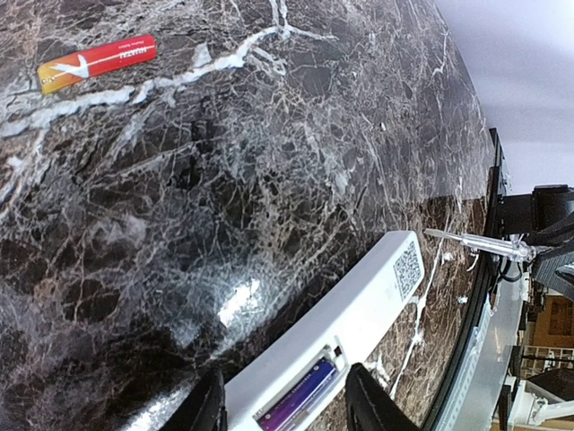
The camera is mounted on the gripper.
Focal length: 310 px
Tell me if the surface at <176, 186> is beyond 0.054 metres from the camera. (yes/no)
Yes
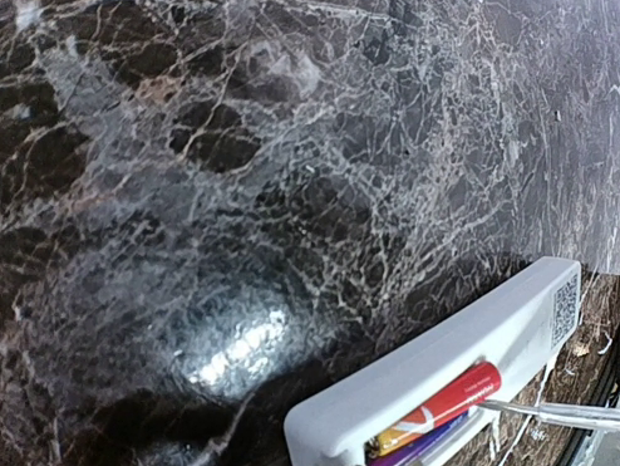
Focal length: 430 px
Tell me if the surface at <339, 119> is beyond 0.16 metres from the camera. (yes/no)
No
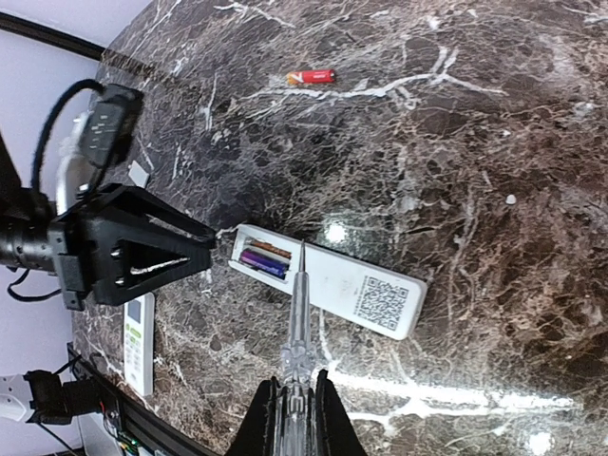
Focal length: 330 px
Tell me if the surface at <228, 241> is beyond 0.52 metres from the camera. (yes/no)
No
